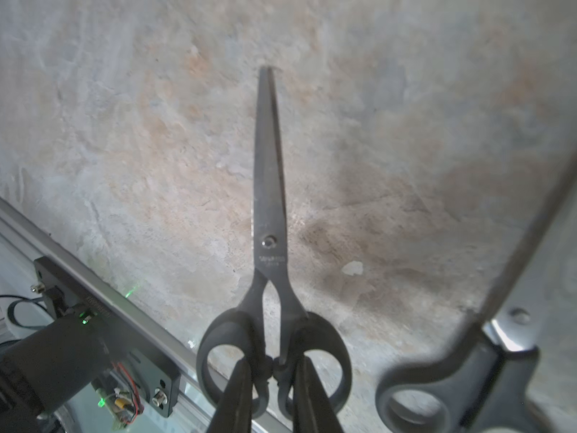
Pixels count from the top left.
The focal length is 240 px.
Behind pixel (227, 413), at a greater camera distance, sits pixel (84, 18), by 7.1 cm.
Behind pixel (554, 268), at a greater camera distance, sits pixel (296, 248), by 3.8 cm.
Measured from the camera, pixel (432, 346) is 10.8 cm away.
